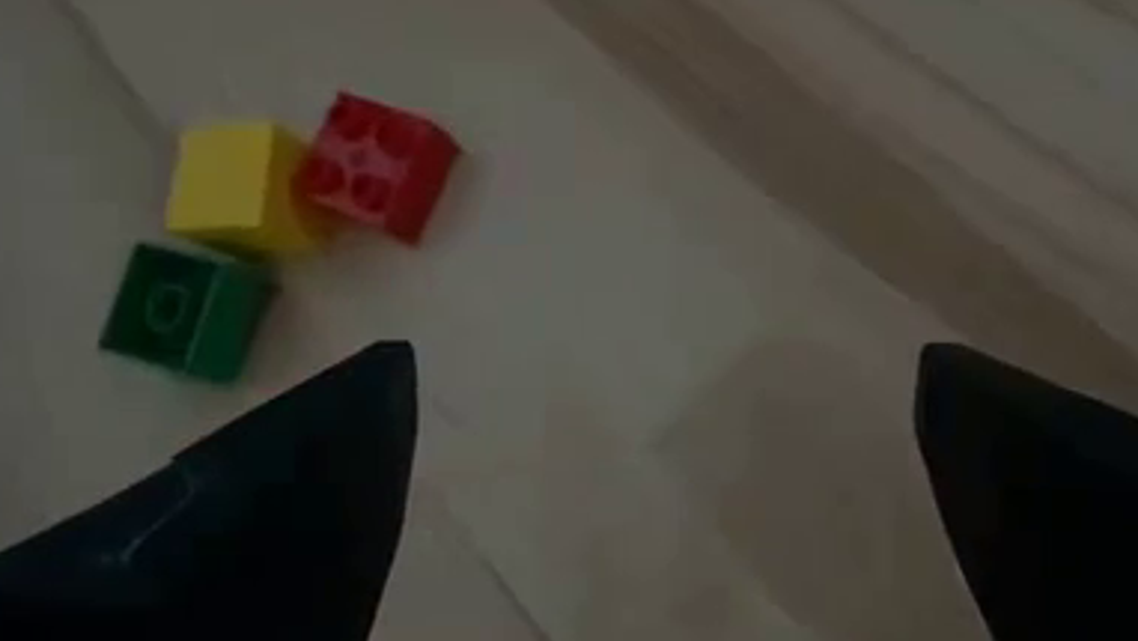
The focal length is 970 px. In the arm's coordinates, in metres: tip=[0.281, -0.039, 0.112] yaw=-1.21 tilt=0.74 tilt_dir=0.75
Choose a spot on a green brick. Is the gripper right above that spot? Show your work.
Green brick: pixel (195, 299)
Spot straight below the gripper: (811, 452)
Gap right in the picture ≈ -0.159 m
Gap up in the picture ≈ 0.042 m
Picture right, in the arm's axes = (cos(yaw), sin(yaw)) = (cos(-1.21), sin(-1.21)) = (0.353, -0.936)
Picture up, in the arm's axes = (-sin(yaw), cos(yaw)) = (0.936, 0.353)
Move = gap right × picture right + gap up × picture up = -0.159 × (0.353, -0.936) + 0.042 × (0.936, 0.353) = (-0.017, 0.164) m
New position = tip + move = (0.281, -0.039) + (-0.017, 0.164) = (0.264, 0.125) m
Length of the move = √((-0.017)² + 0.164²) = 0.165 m
Lined up (within 0.02 m)? 0.165 ≥ 0.02, so no
